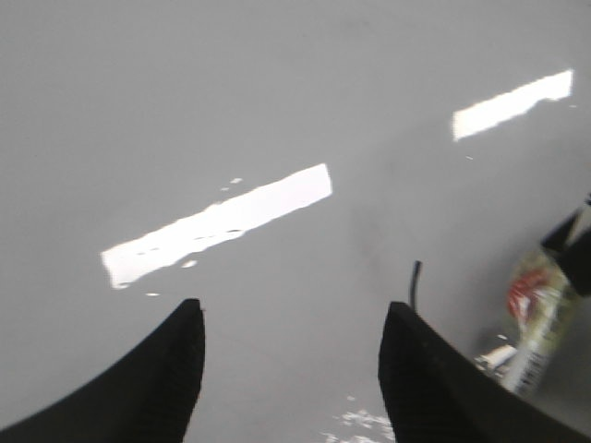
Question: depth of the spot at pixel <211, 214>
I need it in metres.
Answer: 0.256

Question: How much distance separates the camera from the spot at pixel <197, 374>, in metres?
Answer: 0.102

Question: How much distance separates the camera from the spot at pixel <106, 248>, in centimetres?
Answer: 23.6

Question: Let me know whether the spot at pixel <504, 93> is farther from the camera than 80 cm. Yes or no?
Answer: no

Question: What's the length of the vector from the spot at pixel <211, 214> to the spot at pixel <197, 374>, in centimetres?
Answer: 15.9

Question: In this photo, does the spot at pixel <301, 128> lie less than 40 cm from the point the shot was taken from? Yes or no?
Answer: yes

